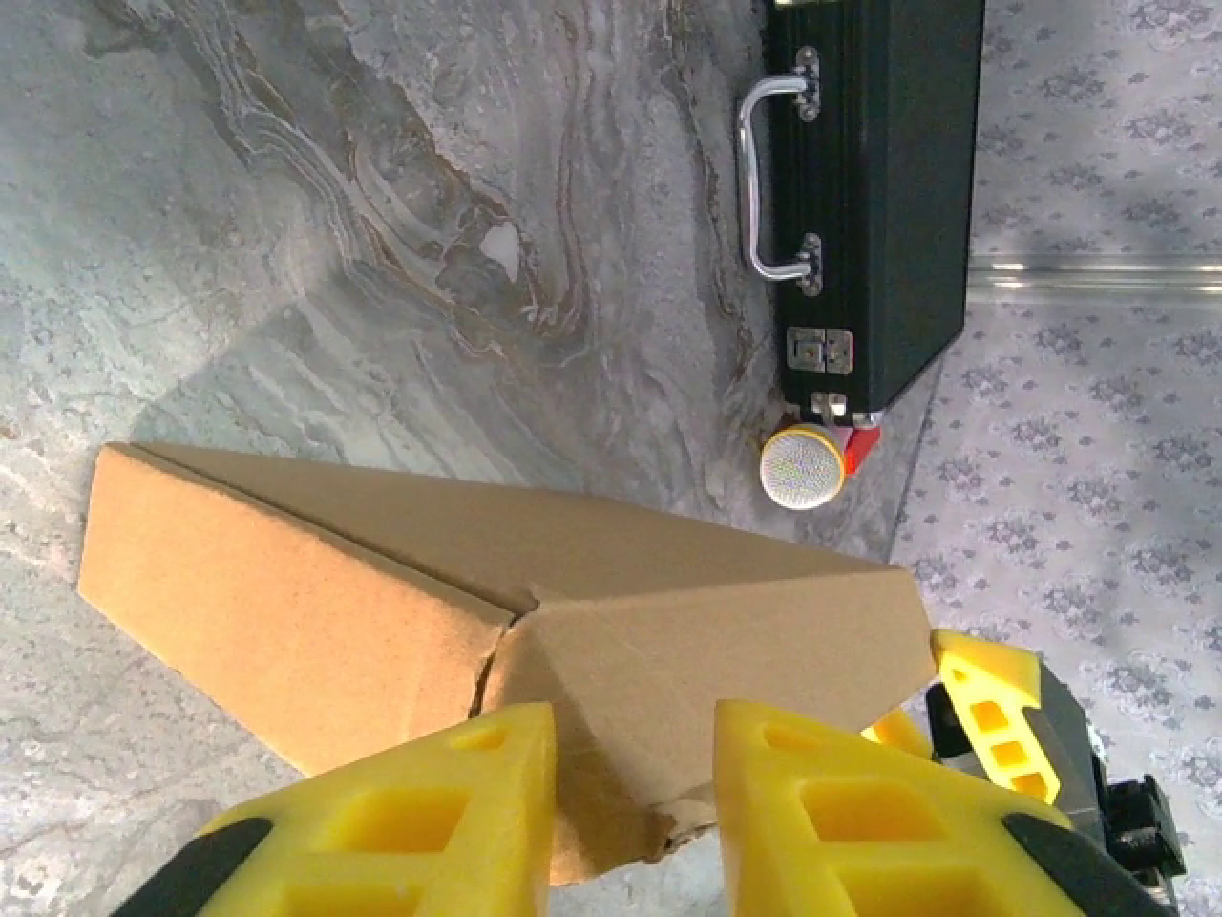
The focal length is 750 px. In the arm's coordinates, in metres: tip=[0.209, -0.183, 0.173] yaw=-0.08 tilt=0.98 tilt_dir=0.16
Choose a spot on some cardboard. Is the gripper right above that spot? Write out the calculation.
Cardboard: at (358, 610)
Where the gripper would land: (408, 646)
Gap right in the image ≈ -0.001 m
Gap up in the image ≈ 0.004 m
Image right, in the arm's axes = (cos(yaw), sin(yaw)) = (cos(-0.08), sin(-0.08)) = (0.997, -0.080)
Image up, in the arm's axes = (-sin(yaw), cos(yaw)) = (0.080, 0.997)
Move = gap right × image right + gap up × image up = -0.001 × (0.997, -0.080) + 0.004 × (0.080, 0.997) = (-0.001, 0.004) m
Target = tip + move = (0.209, -0.183) + (-0.001, 0.004) = (0.208, -0.179) m
Length of the move = √((-0.001)² + 0.004²) = 0.004 m
Lined up (within 0.02 m)? 0.004 < 0.02, so yes
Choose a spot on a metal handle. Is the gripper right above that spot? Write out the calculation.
Metal handle: at (795, 85)
Where the gripper would land: (408, 646)
Gap right in the image ≈ 0.324 m
Gap up in the image ≈ 0.149 m
Image right, in the arm's axes = (cos(yaw), sin(yaw)) = (cos(-0.08), sin(-0.08)) = (0.997, -0.080)
Image up, in the arm's axes = (-sin(yaw), cos(yaw)) = (0.080, 0.997)
Move = gap right × image right + gap up × image up = 0.324 × (0.997, -0.080) + 0.149 × (0.080, 0.997) = (0.335, 0.123) m
Target = tip + move = (0.209, -0.183) + (0.335, 0.123) = (0.544, -0.060) m
Length of the move = √(0.335² + 0.123²) = 0.357 m
Lined up (within 0.02 m)? 0.357 ≥ 0.02, so no
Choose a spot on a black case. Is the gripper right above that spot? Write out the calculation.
Black case: at (871, 176)
Where the gripper would land: (408, 646)
Gap right in the image ≈ 0.353 m
Gap up in the image ≈ 0.105 m
Image right, in the arm's axes = (cos(yaw), sin(yaw)) = (cos(-0.08), sin(-0.08)) = (0.997, -0.080)
Image up, in the arm's axes = (-sin(yaw), cos(yaw)) = (0.080, 0.997)
Move = gap right × image right + gap up × image up = 0.353 × (0.997, -0.080) + 0.105 × (0.080, 0.997) = (0.360, 0.076) m
Target = tip + move = (0.209, -0.183) + (0.360, 0.076) = (0.569, -0.107) m
Length of the move = √(0.360² + 0.076²) = 0.368 m
Lined up (within 0.02 m)? 0.368 ≥ 0.02, so no
